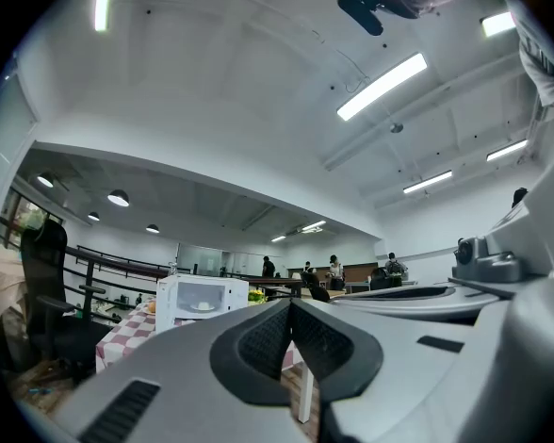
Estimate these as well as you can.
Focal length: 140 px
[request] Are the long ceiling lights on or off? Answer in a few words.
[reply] They are switched on
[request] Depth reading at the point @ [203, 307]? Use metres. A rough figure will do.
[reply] Approx. 0.7 m.
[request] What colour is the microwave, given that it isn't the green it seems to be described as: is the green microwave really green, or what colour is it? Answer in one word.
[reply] White
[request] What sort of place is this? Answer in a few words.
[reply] A large indoor workspace
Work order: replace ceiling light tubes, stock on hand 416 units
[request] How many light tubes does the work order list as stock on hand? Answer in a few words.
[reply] 416 units
